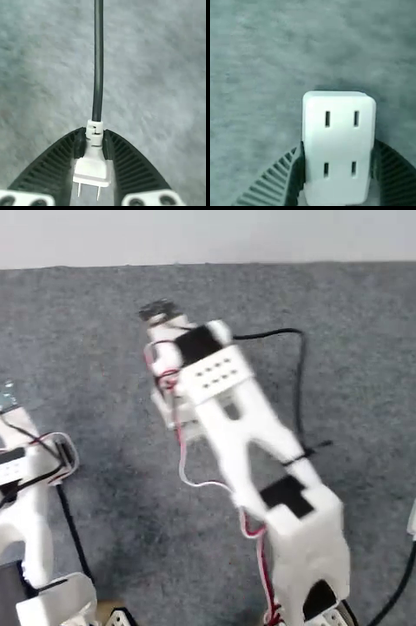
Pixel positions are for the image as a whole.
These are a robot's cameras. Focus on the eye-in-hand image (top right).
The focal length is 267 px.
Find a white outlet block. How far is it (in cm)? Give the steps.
Pixel: (338, 139)
Endpoints: (304, 148), (372, 150)
Size in the image = √((372 − 304)² + (150 − 148)²) = 68 px
Real size ≈ 2.9 cm
Depth = focal length × real size / size in the image = 267 × 2.9 / 68 = 11.4 cm
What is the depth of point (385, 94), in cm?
14.9
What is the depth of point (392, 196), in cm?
8.7
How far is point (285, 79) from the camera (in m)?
0.143
